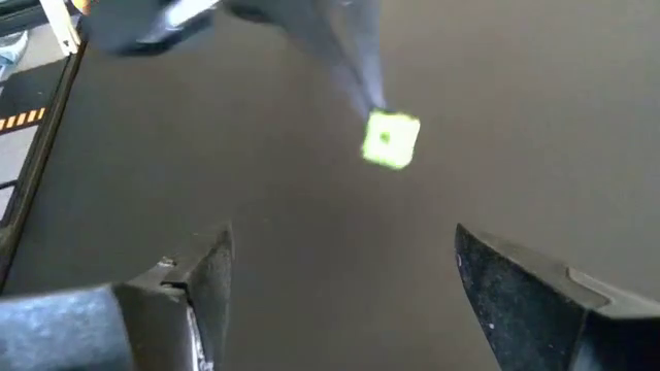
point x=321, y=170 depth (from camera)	29.5 centimetres
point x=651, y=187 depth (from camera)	23.4 centimetres
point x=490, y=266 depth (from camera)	8.5 centimetres
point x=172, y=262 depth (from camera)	7.6 centimetres
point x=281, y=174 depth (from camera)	30.2 centimetres
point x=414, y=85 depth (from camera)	32.2 centimetres
